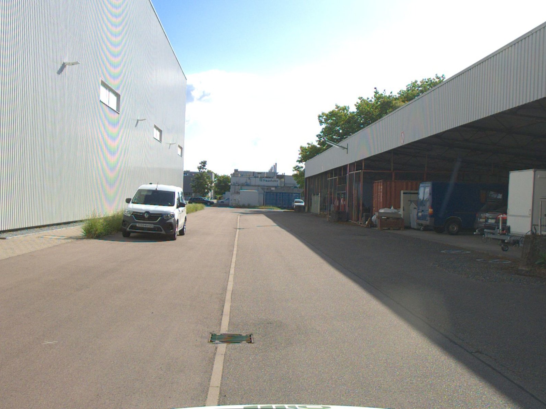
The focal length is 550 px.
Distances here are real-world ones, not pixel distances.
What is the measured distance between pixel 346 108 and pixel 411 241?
184ft

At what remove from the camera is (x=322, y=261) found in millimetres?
13782

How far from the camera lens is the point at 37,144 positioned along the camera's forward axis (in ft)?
60.4

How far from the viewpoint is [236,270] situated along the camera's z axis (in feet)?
40.0

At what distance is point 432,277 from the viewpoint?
10.9 metres

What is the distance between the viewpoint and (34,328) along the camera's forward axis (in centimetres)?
600

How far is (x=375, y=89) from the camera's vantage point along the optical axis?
250 feet

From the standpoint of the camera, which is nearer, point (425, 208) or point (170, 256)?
point (170, 256)

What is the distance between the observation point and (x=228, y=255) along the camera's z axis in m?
14.9

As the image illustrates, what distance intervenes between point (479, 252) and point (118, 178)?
20830 mm

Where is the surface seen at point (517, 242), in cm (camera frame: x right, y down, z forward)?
(629, 93, 1435)

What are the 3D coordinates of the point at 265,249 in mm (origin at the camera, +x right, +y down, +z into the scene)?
(-227, 1310, 16694)

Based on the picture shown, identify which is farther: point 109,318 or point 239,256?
point 239,256

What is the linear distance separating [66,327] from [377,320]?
382cm

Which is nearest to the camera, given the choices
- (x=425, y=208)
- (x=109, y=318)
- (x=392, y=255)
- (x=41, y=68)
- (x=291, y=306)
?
(x=109, y=318)

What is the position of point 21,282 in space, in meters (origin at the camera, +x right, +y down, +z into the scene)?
(-4.08, 1.20, 8.84)

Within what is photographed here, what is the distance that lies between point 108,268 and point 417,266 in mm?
6879

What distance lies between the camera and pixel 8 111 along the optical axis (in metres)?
16.1

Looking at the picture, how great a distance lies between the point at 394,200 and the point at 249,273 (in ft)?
72.3

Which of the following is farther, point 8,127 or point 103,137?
point 103,137

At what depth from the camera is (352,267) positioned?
12.6 meters

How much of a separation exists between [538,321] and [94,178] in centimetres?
2219

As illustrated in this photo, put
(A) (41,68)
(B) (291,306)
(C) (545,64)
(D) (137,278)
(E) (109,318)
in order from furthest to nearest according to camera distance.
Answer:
(A) (41,68), (C) (545,64), (D) (137,278), (B) (291,306), (E) (109,318)
